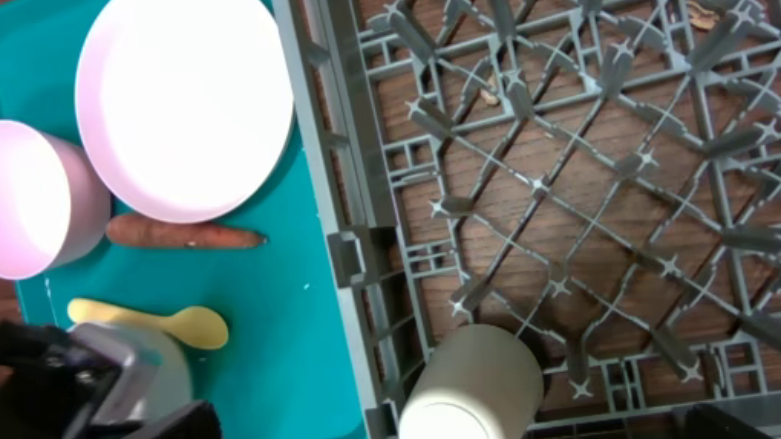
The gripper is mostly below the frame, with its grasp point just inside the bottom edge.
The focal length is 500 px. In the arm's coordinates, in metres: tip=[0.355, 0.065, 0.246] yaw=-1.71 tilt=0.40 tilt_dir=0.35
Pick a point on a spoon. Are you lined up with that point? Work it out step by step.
Spoon: at (196, 325)
Going straight down, the gripper lands at: (520, 270)
Error right in the picture ≈ -0.248 m
Error up in the picture ≈ -0.050 m
Picture right, in the arm's axes = (cos(yaw), sin(yaw)) = (cos(-1.71), sin(-1.71)) = (-0.139, -0.990)
Picture up, in the arm's axes = (-sin(yaw), cos(yaw)) = (0.990, -0.139)
Move = error right × picture right + error up × picture up = -0.248 × (-0.139, -0.990) + (-0.050) × (0.990, -0.139) = (-0.015, 0.252) m
Goal = tip + move = (0.355, 0.065) + (-0.015, 0.252) = (0.340, 0.317) m
Length of the move = √((-0.015)² + 0.252²) = 0.252 m
Lined up (within 0.02 m)? 0.252 ≥ 0.02, so no
